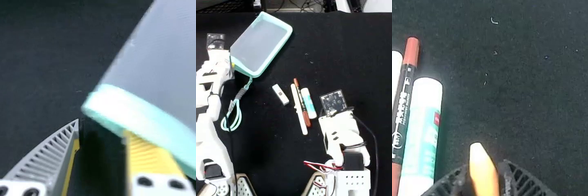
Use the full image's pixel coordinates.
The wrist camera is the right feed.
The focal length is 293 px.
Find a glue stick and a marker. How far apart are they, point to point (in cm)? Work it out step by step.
Glue stick: pixel (421, 138), depth: about 17.8 cm
Marker: pixel (396, 134), depth: about 18.2 cm
Offset in the image plane: about 1.7 cm
Depth offset = 18.2 - 17.8 = 0.4 cm
Total distance = sqrt(offset in the image plane^2 + depth offset^2) = sqrt(1.7^2 + 0.4^2) = 1.7 cm
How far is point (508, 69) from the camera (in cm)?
24.3
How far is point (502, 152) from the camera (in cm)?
21.1
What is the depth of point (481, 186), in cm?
13.0
